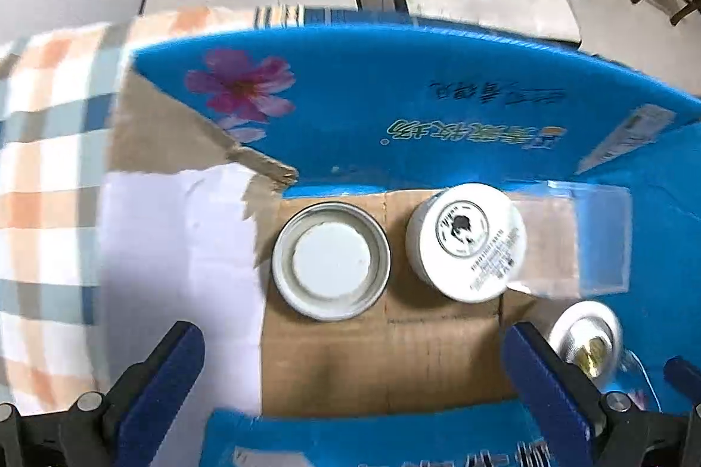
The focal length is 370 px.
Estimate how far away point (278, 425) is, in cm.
20.2
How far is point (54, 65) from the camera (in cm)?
22.2
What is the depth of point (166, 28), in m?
0.233
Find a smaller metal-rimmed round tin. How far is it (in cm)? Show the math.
Position in the image: (330, 254)
Edge pixels: (331, 201), (331, 320)
Size in the image = 320 - 201 = 119 px
Physical size ≈ 6.5 cm
Depth = focal length * physical size / size in the image = 370 * 6.5 / 119 = 20.2 cm
